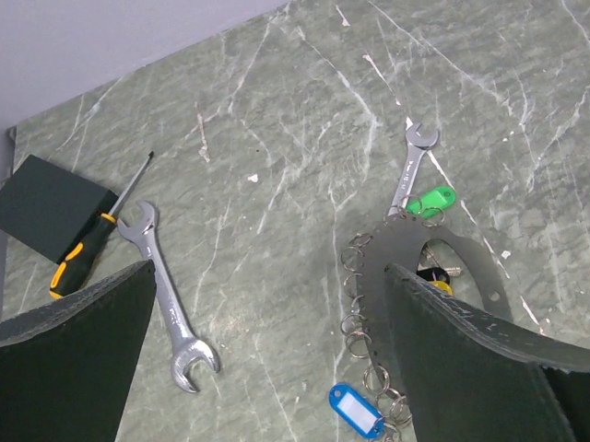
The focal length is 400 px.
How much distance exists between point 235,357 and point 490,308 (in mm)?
222

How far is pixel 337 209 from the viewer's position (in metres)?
0.401

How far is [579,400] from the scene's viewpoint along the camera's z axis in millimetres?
52

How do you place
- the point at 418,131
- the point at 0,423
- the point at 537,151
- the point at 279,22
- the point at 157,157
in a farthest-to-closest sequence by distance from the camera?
the point at 279,22 > the point at 157,157 > the point at 418,131 > the point at 537,151 > the point at 0,423

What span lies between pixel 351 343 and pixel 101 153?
40.1 centimetres

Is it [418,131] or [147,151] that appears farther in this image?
[147,151]

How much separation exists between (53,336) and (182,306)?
320 millimetres

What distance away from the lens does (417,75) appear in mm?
454

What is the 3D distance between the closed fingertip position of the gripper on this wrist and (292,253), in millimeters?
242

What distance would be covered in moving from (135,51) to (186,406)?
1.585 ft

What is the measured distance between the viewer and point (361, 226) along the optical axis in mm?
387

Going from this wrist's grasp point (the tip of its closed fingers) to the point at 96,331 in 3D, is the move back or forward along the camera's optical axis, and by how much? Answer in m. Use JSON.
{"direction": "back", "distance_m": 0.048}

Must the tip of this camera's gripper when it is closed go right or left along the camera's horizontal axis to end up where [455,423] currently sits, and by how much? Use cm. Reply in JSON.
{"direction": "right", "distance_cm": 4.5}

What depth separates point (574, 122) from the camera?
38.6 cm

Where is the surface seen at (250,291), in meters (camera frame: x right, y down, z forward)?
(-0.043, 0.068, 0.383)

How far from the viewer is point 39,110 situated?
59.3 centimetres

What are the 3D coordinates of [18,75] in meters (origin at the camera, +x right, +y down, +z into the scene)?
(-0.388, -0.204, 0.545)

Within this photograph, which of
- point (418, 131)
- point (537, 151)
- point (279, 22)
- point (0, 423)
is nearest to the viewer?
point (0, 423)

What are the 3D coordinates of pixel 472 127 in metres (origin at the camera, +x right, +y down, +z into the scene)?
(0.181, -0.095, 0.409)

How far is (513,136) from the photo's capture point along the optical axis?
39.3 cm

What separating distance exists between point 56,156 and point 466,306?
0.584 meters

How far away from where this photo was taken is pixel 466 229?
0.363m

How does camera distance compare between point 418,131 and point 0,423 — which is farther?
point 418,131

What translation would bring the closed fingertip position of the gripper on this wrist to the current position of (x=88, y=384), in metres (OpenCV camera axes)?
(-0.042, 0.022, -0.052)

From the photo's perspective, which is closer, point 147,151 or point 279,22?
point 147,151

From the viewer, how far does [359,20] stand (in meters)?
0.518

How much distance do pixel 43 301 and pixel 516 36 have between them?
1.986ft
